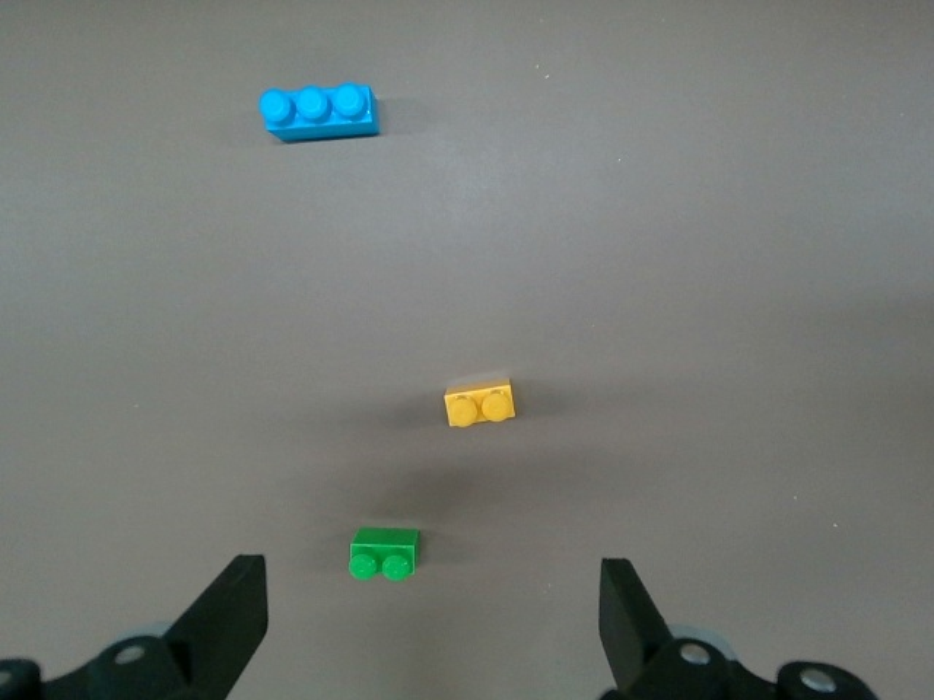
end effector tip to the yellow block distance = 34.9 cm
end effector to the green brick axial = 37.0 cm
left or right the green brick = left
